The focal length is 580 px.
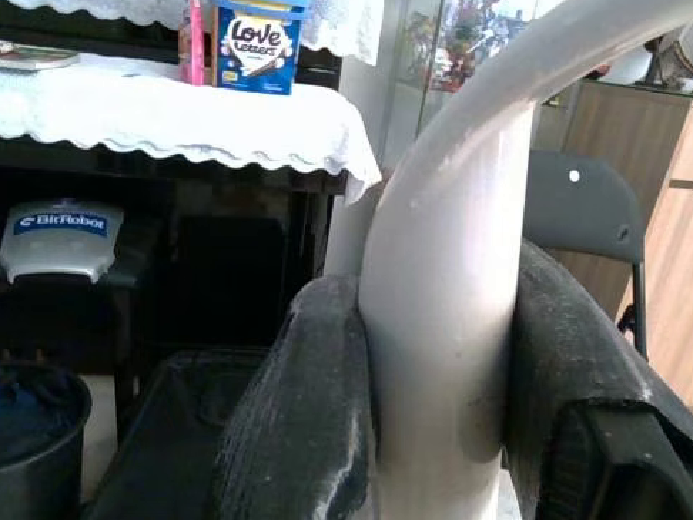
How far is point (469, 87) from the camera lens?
6.5cm

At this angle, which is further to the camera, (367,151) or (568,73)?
(367,151)

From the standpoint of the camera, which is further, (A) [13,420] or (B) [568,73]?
(A) [13,420]

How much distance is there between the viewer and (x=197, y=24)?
91.9 centimetres

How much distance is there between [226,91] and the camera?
965 millimetres

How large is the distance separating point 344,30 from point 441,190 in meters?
1.177

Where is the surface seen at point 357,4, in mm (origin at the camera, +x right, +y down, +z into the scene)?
(21, -498, 1146)

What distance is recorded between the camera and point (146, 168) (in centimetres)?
93.7

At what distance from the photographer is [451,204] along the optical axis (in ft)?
0.222

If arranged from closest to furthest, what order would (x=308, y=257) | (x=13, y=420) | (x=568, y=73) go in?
(x=568, y=73), (x=13, y=420), (x=308, y=257)

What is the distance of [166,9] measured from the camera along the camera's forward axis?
112.2cm

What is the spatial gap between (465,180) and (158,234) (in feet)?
3.698

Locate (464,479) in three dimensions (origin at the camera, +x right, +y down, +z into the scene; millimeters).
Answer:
(17, 32, 84)

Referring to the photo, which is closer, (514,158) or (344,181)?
(514,158)

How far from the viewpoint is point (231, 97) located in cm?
94.1

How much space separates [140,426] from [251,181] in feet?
1.424

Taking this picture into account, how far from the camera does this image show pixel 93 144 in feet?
2.964

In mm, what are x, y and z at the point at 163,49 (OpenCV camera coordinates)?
(-359, -414, 1151)

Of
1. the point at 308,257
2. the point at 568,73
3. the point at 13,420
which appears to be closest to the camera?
the point at 568,73

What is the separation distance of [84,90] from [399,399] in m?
0.947

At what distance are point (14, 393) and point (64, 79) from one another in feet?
1.621

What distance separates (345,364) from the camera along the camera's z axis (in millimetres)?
69

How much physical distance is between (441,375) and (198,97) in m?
0.923
